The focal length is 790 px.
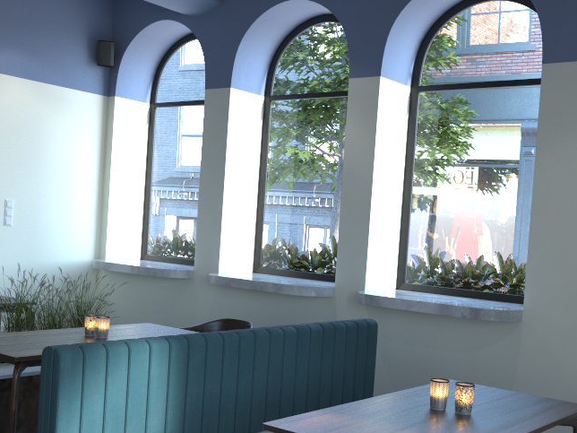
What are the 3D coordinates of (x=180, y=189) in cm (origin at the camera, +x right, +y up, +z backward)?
(-112, 28, -830)

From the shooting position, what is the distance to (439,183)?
6.43 metres

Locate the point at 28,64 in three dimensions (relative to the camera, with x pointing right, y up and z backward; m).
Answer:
(-2.45, 1.42, -7.58)

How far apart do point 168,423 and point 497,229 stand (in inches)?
140

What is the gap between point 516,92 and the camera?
6076mm

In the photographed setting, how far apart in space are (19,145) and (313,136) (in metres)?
2.77

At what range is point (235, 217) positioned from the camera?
737 cm

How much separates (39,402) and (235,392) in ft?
3.23

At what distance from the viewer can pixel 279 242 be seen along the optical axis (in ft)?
24.4

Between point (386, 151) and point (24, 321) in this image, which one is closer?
point (24, 321)

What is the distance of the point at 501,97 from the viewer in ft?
20.2

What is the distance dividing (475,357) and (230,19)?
3739 mm

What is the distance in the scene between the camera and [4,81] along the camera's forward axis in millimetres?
7397

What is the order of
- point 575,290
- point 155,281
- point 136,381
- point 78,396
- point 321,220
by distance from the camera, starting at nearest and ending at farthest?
point 78,396 → point 136,381 → point 575,290 → point 321,220 → point 155,281

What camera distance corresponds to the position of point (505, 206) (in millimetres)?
6073

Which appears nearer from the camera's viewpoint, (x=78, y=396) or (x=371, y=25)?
(x=78, y=396)

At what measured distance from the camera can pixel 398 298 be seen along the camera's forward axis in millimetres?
5712

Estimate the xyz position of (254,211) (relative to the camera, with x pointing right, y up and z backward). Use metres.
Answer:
(-0.33, 0.05, -7.57)

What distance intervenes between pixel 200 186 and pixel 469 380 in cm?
314

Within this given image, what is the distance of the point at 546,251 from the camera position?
5348 millimetres

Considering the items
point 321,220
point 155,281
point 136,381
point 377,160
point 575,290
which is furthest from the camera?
point 155,281

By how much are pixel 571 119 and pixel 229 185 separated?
3.15 m

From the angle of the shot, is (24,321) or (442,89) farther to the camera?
(442,89)
